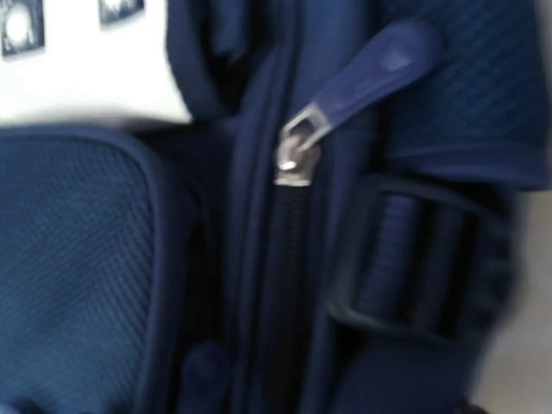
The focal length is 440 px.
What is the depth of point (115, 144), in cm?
13.0
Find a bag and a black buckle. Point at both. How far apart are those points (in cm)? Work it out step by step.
Bag: pixel (299, 250), depth: about 11.5 cm
Black buckle: pixel (437, 286), depth: about 8.6 cm
Difference across the image: about 2.7 cm
Depth difference = 11.5 - 8.6 = 2.9 cm
Distance = sqrt(difference across the image^2 + depth difference^2) = sqrt(2.7^2 + 2.9^2) = 4.0 cm
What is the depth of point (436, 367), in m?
0.090
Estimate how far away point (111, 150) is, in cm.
13.2
